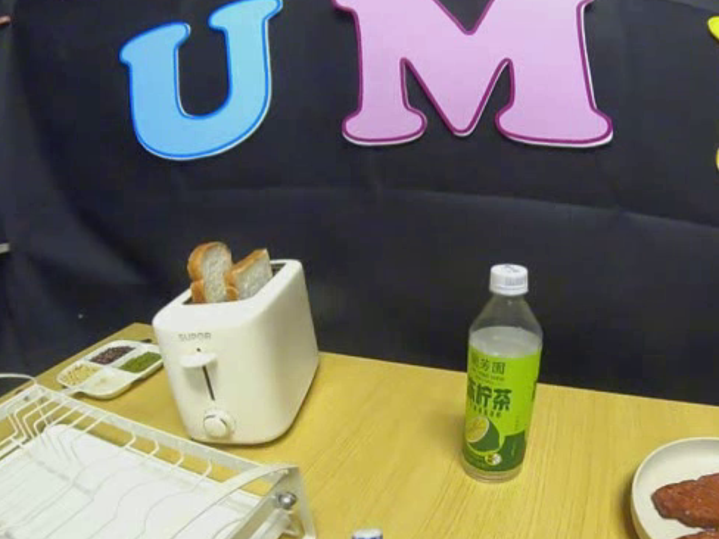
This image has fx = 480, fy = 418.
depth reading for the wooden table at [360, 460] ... 16.2 inches
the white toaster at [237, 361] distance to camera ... 16.3 inches
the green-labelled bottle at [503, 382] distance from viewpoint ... 13.2 inches
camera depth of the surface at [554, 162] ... 21.4 inches
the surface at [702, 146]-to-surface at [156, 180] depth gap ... 10.9 inches
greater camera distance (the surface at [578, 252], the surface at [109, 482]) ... the surface at [578, 252]
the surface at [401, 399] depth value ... 20.2 inches
